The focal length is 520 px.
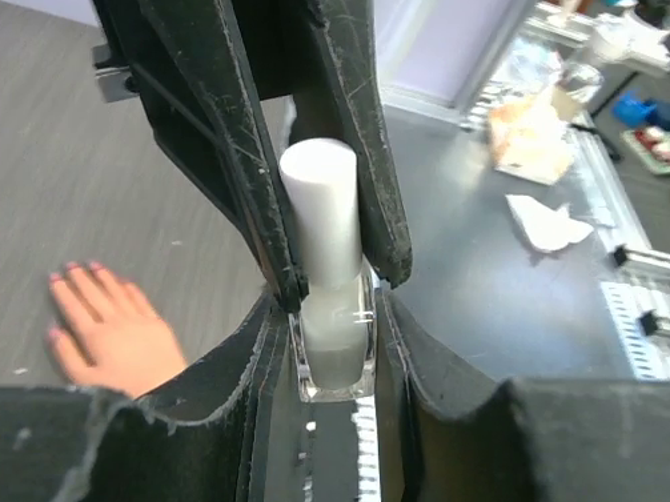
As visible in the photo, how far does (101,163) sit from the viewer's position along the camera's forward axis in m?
0.587

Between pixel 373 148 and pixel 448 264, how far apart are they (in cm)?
55.9

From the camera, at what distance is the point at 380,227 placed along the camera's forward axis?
0.115 metres

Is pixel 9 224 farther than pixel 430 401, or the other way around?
pixel 9 224

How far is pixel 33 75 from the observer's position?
2.091 ft

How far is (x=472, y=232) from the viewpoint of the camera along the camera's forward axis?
705 millimetres

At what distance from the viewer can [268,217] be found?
106 millimetres

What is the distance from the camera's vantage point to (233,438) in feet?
0.222

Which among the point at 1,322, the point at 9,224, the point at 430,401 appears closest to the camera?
the point at 430,401

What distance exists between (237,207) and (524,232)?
68.9 centimetres

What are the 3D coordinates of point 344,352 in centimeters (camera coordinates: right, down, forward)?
(0.2, 2.3, 12.2)

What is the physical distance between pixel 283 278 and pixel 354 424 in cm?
41.1

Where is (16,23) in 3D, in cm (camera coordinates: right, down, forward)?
(-42.4, -30.3, 68.4)

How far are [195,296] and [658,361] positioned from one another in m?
0.580

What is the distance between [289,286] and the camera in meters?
0.113

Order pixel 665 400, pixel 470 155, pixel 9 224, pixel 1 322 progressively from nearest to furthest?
pixel 665 400 < pixel 1 322 < pixel 9 224 < pixel 470 155

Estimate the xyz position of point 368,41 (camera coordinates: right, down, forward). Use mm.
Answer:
(7, -45, 110)

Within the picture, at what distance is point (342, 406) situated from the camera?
1.629 ft

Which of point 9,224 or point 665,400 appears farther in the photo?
point 9,224

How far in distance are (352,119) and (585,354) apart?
621 mm

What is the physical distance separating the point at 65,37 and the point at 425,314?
598 mm

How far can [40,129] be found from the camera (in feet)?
1.930

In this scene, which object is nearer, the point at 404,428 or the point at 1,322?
the point at 404,428
